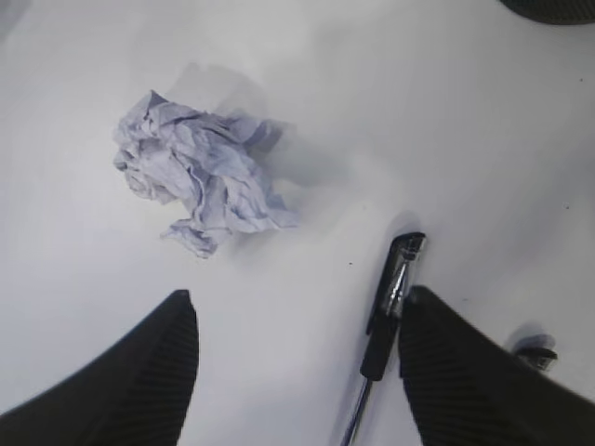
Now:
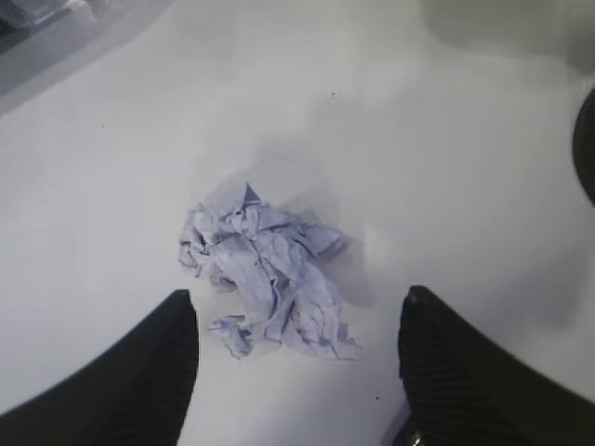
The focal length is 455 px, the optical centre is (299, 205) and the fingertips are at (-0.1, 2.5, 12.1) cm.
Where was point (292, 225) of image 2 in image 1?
[203, 117]
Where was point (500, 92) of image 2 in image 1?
out of view
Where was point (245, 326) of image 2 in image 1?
[196, 225]
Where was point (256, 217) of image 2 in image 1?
[158, 115]
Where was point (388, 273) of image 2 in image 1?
[328, 147]
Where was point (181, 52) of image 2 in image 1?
out of view
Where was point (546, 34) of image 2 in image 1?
out of view
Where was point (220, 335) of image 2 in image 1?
[176, 238]
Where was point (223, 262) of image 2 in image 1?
[146, 167]
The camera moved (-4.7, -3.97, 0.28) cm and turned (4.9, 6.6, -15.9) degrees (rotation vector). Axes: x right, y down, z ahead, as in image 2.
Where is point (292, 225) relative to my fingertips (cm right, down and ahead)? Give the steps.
Match in image 1: (203, 117)
Lens distortion: small
Without the rotation = (203, 117) rotated by (-4.9, -6.6, 15.9) degrees = (172, 124)
Disparity in x = 172 - 292 = -120 px
Pixels from centre = 172 - 299 = -127 px
Depth = (focal length · move right - pixels from centre · move ahead) / disparity = (455 · (-4.7) - (-127) · 0.28) / (-120) = (-2138.5 - (-35.56)) / (-120) = -2102.94 / (-120) = 17.5 cm
Right of the camera = (x - centre x) · depth / focal length = (292 - 299) · 17.5 / 455 = -0.3 cm
Down from the camera = (y - centre y) · depth / focal length = (225 - 205) · 17.5 / 455 = 0.8 cm
From the fingertips = (right, down, depth) - fingertips = (-0.3, 0.8, 17.5) - (-0.1, 2.5, 12.1) = (-0.2, -1.7, 5.4) cm
Between the fingers? no
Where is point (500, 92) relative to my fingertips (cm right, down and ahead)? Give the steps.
Match in image 1: out of view, so can't triangulate
Estimated depth ≈ 21.0 cm
Right of the camera = (x - centre x) · depth / focal length = (500 - 299) · 21.0 / 455 = 9.3 cm
Down from the camera = (y - centre y) · depth / focal length = (92 - 205) · 21.0 / 455 = -5.2 cm
From the fingertips = (right, down, depth) - fingertips = (9.3, -5.2, 21.0) - (-0.1, 2.5, 12.1) = (9.4, -7.7, 8.9) cm
Between the fingers? no
